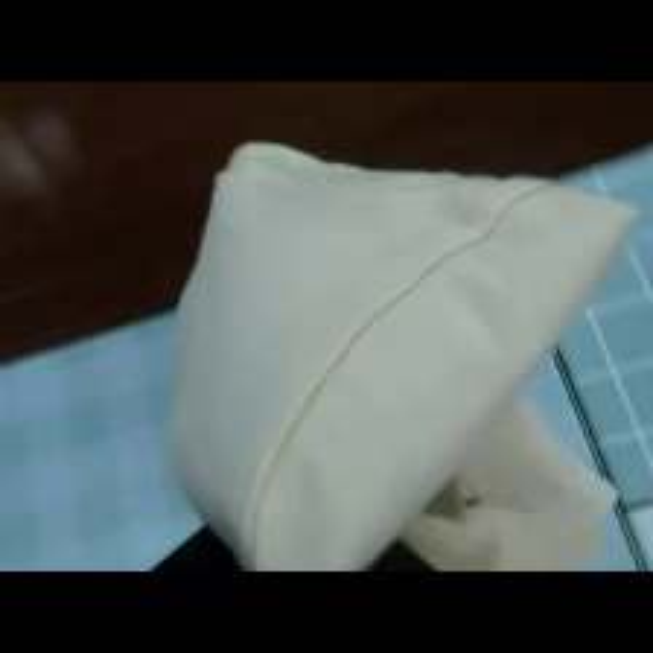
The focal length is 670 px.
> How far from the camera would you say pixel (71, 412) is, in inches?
24 inches
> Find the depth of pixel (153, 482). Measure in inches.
23 inches
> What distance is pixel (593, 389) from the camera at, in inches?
21 inches
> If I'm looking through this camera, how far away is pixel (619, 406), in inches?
20 inches
